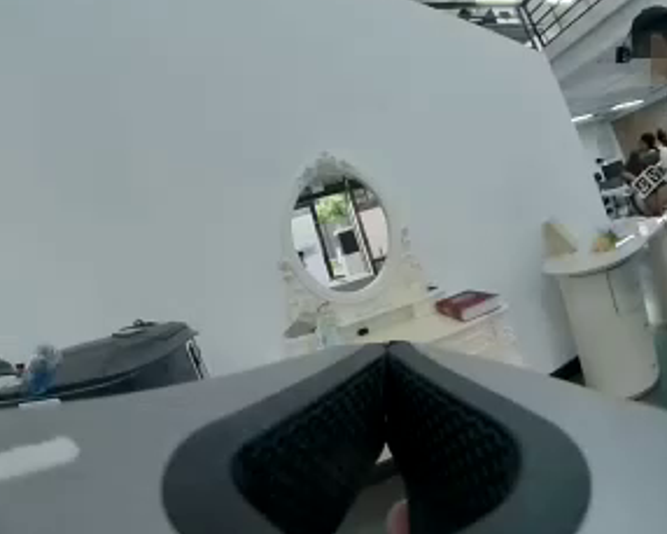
**The white pedestal at x=605, y=301: more than 9 feet from the lens or not?**
Nope.

**Depth to the dressing table at x=357, y=292, please. Don't use digits.**
Five feet.

**is the surface at x=616, y=287 more distant from the lens than the surface at x=542, y=250**
Nope.

**how far the surface at x=509, y=82 from the dressing table at x=357, y=292
Don't use digits.**
Five feet.

**How far are the surface at x=204, y=127 and the surface at x=542, y=250 from each other? Don't use digits.**
Six feet.

